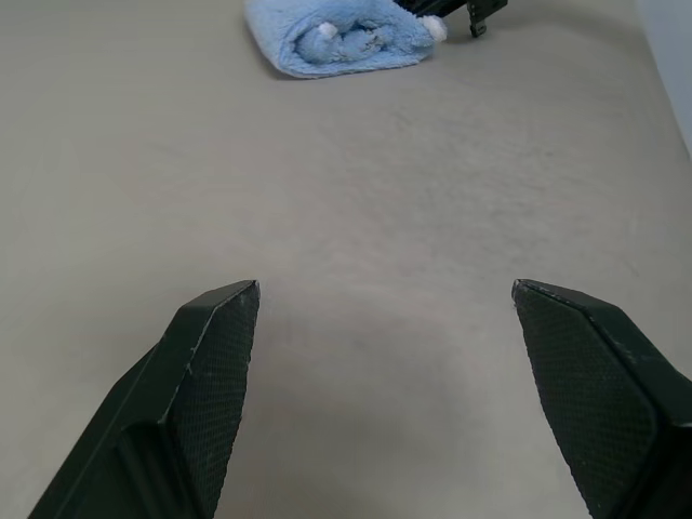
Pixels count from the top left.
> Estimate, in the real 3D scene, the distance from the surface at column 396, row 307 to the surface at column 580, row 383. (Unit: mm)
Roughly 99 mm.
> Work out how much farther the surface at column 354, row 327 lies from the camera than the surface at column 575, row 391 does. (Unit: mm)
Looks like 86 mm.
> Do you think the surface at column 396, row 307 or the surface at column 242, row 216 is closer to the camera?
The surface at column 396, row 307 is closer.
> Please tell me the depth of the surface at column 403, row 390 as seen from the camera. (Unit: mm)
Approximately 140 mm.
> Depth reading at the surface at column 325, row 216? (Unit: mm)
The depth is 207 mm.
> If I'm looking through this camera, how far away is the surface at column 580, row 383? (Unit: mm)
About 74 mm.
